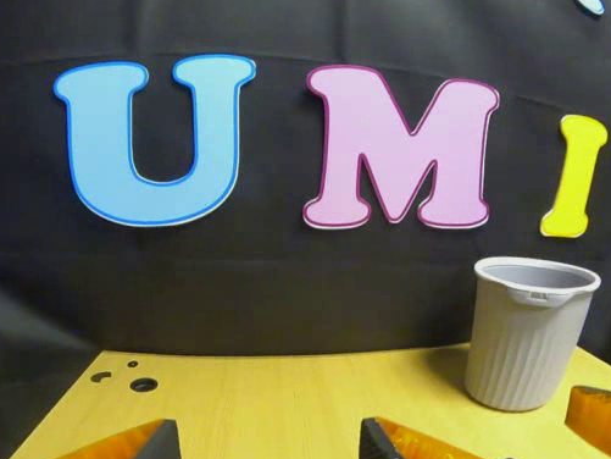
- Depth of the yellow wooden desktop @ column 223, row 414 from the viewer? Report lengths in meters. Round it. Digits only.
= 0.49
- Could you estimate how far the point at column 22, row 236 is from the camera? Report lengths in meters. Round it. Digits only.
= 0.52
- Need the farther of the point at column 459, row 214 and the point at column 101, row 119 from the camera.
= point at column 459, row 214
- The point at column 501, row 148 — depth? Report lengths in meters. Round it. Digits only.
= 0.57
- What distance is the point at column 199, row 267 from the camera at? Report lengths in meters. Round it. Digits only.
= 0.59
